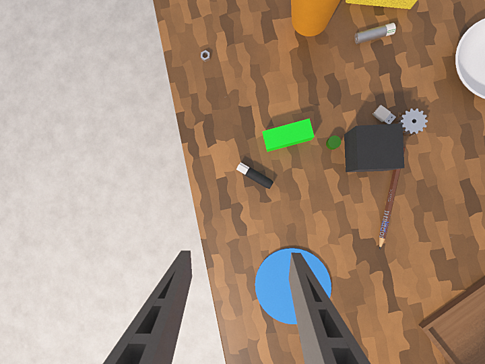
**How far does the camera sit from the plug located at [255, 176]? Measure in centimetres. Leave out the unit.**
37.8

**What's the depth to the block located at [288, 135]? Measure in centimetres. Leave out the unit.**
36.4

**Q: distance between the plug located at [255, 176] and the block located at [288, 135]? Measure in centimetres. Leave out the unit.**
7.1

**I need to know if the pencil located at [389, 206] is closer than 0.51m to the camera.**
yes

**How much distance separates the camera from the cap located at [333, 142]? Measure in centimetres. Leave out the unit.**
36.8

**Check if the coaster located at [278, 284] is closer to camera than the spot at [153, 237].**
yes

